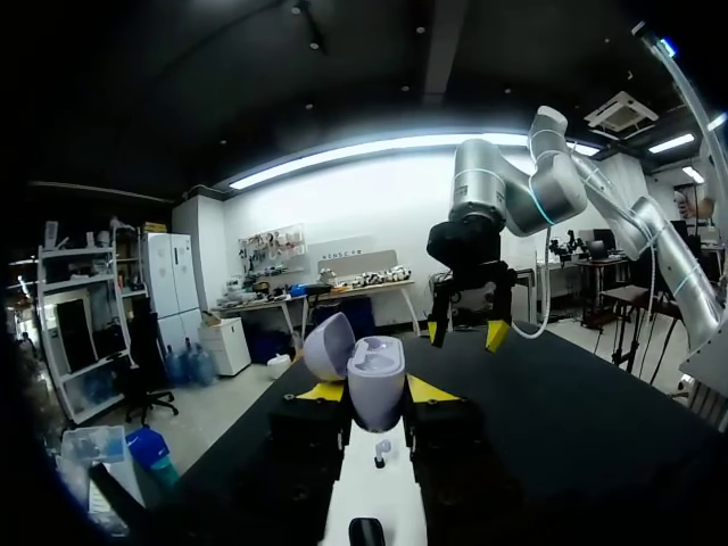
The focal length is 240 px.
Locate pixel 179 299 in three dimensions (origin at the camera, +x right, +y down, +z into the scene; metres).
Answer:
(-2.667, 0.177, 2.344)

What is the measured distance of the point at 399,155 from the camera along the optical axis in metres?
3.019

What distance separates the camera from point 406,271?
2840 mm

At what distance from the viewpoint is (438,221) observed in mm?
3017

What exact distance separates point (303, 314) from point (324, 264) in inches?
28.76

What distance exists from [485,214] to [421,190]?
2969 millimetres

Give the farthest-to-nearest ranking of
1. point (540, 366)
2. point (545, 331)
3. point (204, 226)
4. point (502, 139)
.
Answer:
point (204, 226), point (502, 139), point (545, 331), point (540, 366)

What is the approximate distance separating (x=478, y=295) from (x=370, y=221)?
1.723 metres

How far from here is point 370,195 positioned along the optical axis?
3.088 m

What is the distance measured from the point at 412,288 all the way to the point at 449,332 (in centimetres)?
243.0

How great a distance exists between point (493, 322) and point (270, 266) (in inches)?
137.80

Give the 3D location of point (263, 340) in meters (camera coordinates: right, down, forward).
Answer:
(-1.429, 0.662, 2.627)

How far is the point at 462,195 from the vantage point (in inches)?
13.31

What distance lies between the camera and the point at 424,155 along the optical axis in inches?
117.55

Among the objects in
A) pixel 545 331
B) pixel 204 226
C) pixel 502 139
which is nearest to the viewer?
pixel 545 331

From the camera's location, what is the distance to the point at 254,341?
263.9 cm

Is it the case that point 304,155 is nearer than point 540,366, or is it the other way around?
point 540,366

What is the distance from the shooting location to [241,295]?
291.8 cm

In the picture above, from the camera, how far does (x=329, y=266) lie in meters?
3.165

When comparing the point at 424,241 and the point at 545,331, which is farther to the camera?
the point at 424,241

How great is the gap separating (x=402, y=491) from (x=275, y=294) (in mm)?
3340

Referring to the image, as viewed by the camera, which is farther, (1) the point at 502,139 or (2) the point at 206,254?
(2) the point at 206,254

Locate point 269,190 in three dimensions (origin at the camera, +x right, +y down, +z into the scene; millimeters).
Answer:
(-1732, -1486, 3226)
